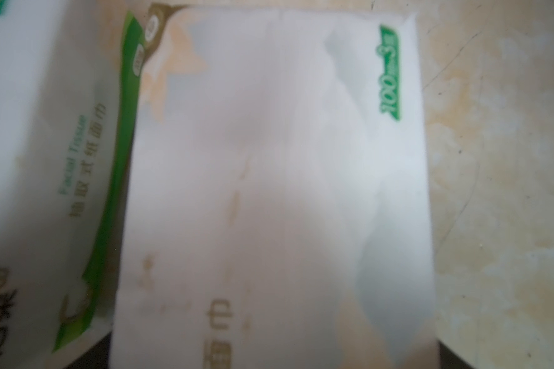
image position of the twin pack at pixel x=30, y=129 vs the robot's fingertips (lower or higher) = higher
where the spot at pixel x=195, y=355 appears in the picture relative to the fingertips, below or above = below
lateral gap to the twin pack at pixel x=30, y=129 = 7.0 centimetres to the left
